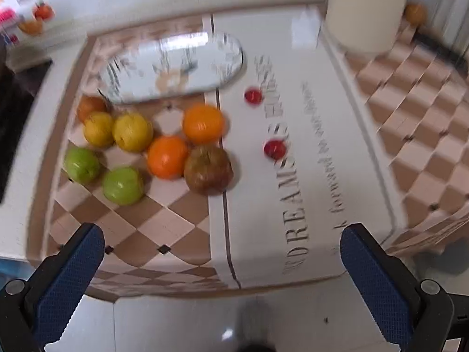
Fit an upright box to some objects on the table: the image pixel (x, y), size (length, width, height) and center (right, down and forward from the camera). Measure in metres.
- brown red apple: [208, 170], [0.060, 0.052, 0.053], [-0.033, -0.003, 0.374] m
- green apple: [124, 186], [0.058, 0.044, 0.040], [-0.152, 0.022, 0.380] m
- orange fruit: [167, 156], [0.054, 0.051, 0.045], [-0.089, -0.020, 0.392] m
- small red fruit: [276, 150], [0.027, 0.025, 0.020], [0.058, -0.034, 0.399] m
- green apple: [81, 165], [0.054, 0.047, 0.045], [-0.231, -0.006, 0.399] m
- yellow lemon: [132, 132], [0.057, 0.047, 0.052], [-0.148, -0.056, 0.412] m
- yellow lemon: [98, 126], [0.045, 0.044, 0.052], [-0.212, -0.065, 0.422] m

